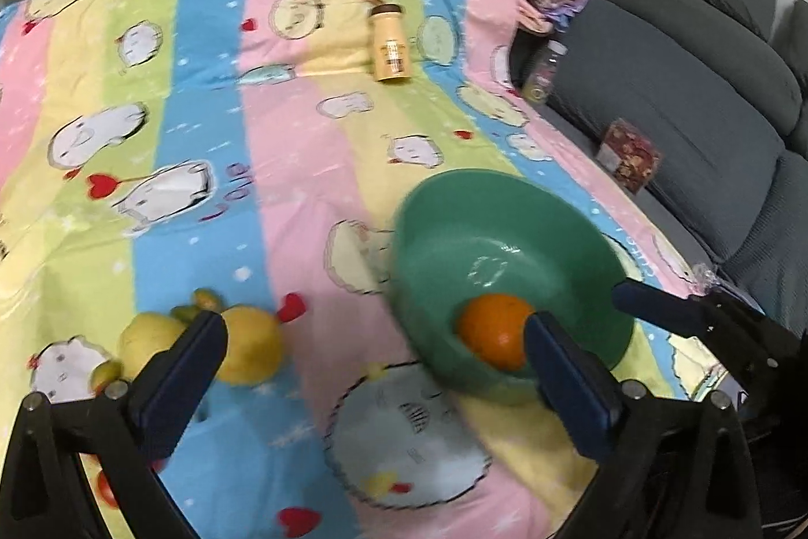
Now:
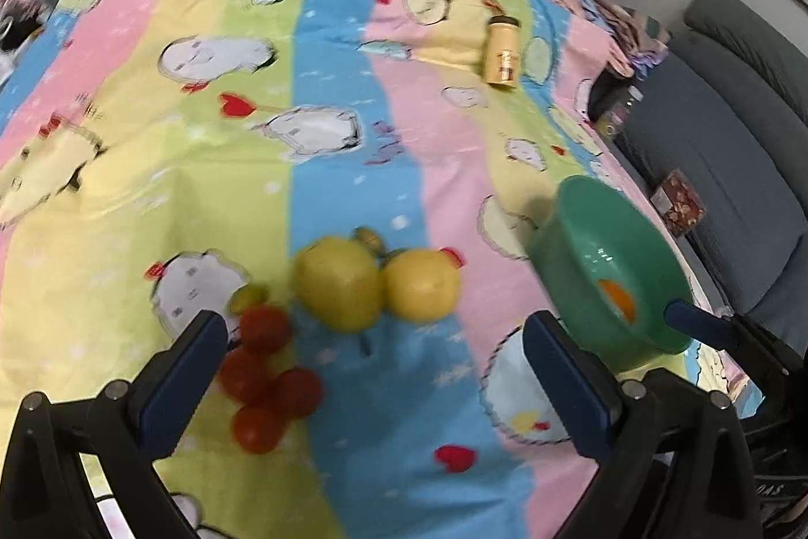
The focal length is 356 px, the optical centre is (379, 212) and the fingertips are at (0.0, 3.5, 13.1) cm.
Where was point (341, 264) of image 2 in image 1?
[141, 343]
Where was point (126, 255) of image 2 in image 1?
[20, 349]
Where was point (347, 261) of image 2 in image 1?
[148, 338]
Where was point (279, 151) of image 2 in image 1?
[125, 228]
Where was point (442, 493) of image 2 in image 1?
out of view
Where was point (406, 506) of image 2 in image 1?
out of view
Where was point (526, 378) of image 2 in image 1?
[381, 434]
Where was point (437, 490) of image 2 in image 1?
out of view
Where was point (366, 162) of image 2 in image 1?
[202, 218]
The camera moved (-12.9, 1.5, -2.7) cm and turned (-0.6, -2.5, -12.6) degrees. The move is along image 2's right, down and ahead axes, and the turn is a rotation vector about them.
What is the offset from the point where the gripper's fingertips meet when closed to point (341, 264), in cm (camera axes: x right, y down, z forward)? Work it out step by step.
Same point in image 1: (141, 343)
Lens distortion: too large to triangulate
Depth by eye: about 20.9 cm
Right of the camera = (x - centre x) * depth / focal length = (341 - 379) * 20.9 / 356 = -2.2 cm
Down from the camera = (y - centre y) * depth / focal length = (264 - 212) * 20.9 / 356 = 3.1 cm
From the fingertips = (right, down, depth) - fingertips = (-2.2, 3.1, 20.9) - (0.0, 3.5, 13.1) = (-2.2, -0.4, 7.8) cm
Would closing now pinch that exact spot? no
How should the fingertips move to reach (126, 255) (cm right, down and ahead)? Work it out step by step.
Same point in image 1: (20, 349)
Lens distortion: too large to triangulate
Depth by eye: about 19.4 cm
Right of the camera: about -17.0 cm
Down from the camera: about 2.9 cm
From the fingertips = (right, down, depth) - fingertips = (-17.0, 2.9, 19.4) - (0.0, 3.5, 13.1) = (-17.0, -0.6, 6.3) cm
Would closing now pinch that exact spot? no
